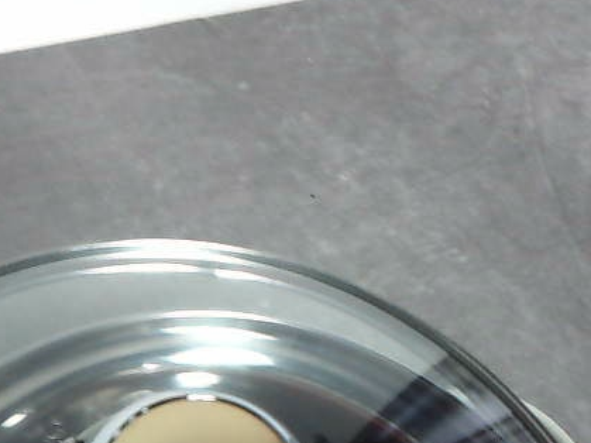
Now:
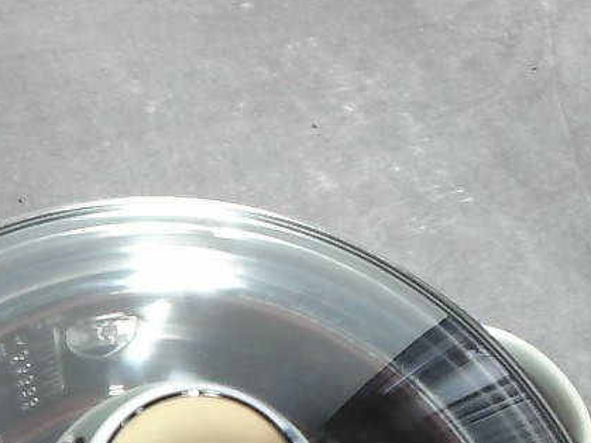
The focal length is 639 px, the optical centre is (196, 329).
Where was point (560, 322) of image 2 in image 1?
[559, 374]
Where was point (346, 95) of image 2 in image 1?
[340, 165]
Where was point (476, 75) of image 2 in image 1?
[461, 141]
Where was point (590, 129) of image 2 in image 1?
[573, 186]
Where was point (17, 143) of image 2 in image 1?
[34, 223]
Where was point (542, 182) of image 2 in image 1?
[531, 240]
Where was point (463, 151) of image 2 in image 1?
[454, 213]
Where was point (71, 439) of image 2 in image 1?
moved
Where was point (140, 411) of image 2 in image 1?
moved
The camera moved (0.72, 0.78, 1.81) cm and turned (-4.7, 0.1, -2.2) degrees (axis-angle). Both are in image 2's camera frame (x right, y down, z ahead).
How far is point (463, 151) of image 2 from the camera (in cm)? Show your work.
In image 1: (454, 213)
Lens distortion: small
Corrected for the turn = (454, 213) rotated by (4.7, -0.1, 2.2) degrees = (463, 168)
Disparity in y = 168 - 151 = 17 px
Pixels from centre = 168 - 329 = -161 px
Depth = (focal length × move down - pixels from centre × move ahead) / disparity = (639 × 0.78 - (-161) × 1.81) / 17 = (498.42 - (-291.41)) / 17 = 789.83 / 17 = 46.5 cm
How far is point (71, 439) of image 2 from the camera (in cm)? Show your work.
In image 1: it moved, so can't triangulate
Depth ≈ 13.9 cm
